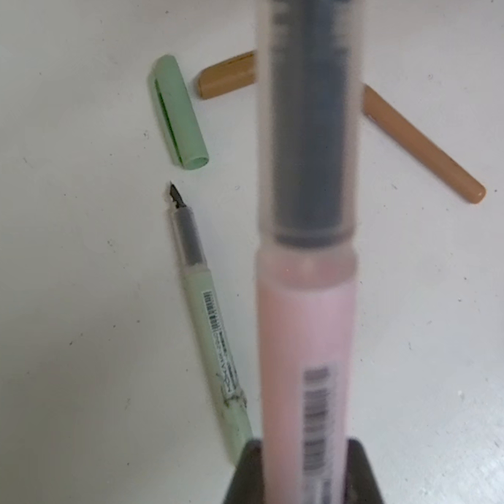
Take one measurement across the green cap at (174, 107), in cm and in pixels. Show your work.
Actual span ≈ 6.1 cm
Opposite edges: (158, 58), (195, 169)
Span in the image = √((195 - 158)² + (169 - 58)²) = 117 px
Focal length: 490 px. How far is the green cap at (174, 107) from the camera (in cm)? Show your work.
Depth = focal length × actual span / span in the image = 490 × 6.1 / 117 = 25.5 cm
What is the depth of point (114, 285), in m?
0.229
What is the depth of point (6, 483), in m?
0.203
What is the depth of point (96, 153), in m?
0.247
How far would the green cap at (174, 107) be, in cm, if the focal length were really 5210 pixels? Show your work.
Depth = focal length × actual span / span in the image = 5210 × 6.1 / 117 = 271.6 cm
